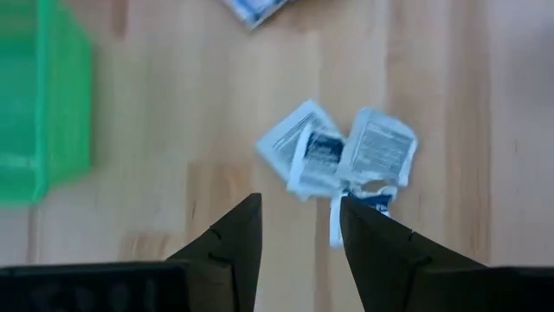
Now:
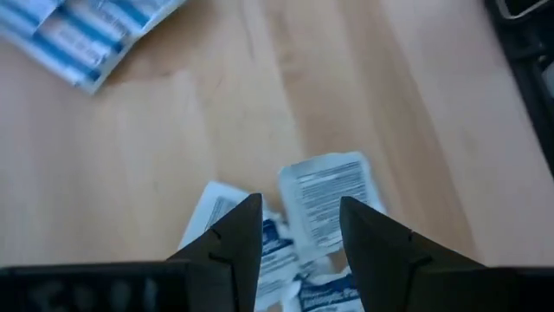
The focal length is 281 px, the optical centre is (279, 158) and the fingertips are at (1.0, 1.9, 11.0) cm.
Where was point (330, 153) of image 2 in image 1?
[396, 119]
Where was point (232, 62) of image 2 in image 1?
[353, 35]
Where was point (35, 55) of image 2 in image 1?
out of view
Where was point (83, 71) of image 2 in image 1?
[251, 12]
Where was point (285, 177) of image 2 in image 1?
[362, 115]
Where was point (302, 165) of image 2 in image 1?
[376, 115]
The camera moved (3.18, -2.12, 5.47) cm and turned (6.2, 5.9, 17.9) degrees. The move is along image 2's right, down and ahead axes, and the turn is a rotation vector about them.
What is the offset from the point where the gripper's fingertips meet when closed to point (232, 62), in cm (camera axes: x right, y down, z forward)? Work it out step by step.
In image 1: (353, 35)
Lens distortion: small
Without the rotation = (353, 35) rotated by (-6.2, -5.9, -17.9) degrees = (287, 60)
Shift in x = 287 - 232 = 55 px
Pixels from centre = 287 - 279 = 8 px
Depth = (focal length * move right - pixels from centre * move ahead) / shift = (281 * 3.18 - 8 * 5.47) / 55 = (893.58 - 43.76) / 55 = 849.82 / 55 = 15.5 cm
Right of the camera = (x - centre x) * depth / focal length = (232 - 279) * 15.5 / 281 = -2.6 cm
Down from the camera = (y - centre y) * depth / focal length = (62 - 158) * 15.5 / 281 = -5.3 cm
From the fingertips = (right, down, depth) - fingertips = (-2.6, -5.3, 15.5) - (1.0, 1.9, 11.0) = (-3.6, -7.2, 4.5) cm
Between the fingers? no
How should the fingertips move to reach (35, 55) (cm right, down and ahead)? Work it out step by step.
In image 1: out of view, so can't triangulate
Depth by eye ~ 13.3 cm
Right of the camera ~ -11.7 cm
Down from the camera ~ -4.9 cm
From the fingertips = (right, down, depth) - fingertips = (-11.7, -4.9, 13.3) - (1.0, 1.9, 11.0) = (-12.7, -6.8, 2.3) cm
Between the fingers? no
